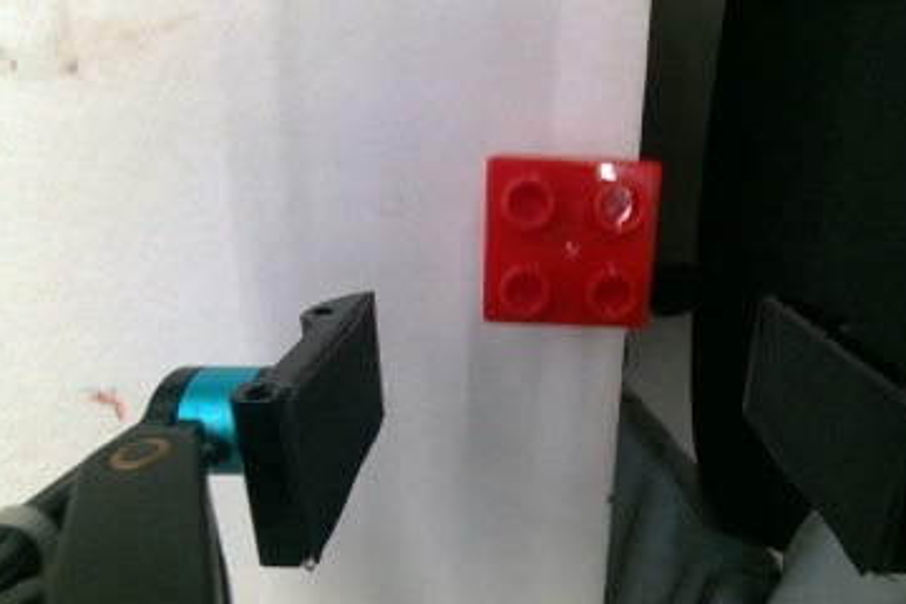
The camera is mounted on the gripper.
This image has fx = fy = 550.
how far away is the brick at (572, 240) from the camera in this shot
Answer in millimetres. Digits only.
96
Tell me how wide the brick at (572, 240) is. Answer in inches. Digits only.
1.2
